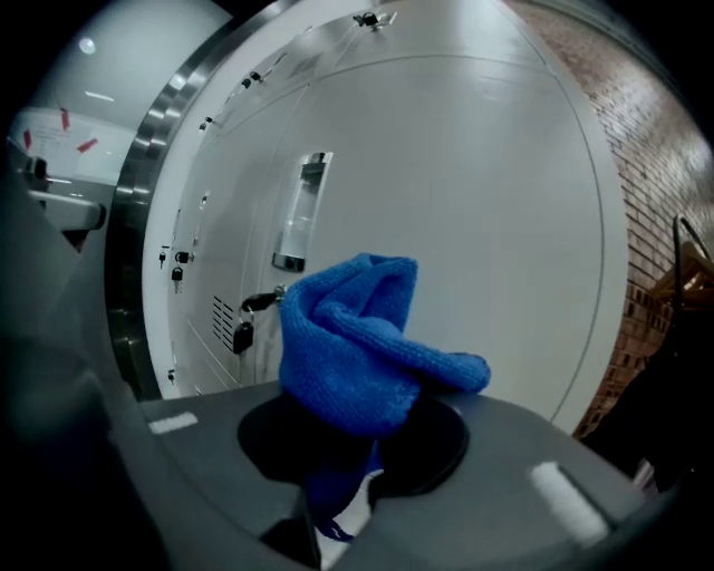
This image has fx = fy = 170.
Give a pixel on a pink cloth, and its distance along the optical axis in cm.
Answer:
not in the image
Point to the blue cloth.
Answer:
(358,335)
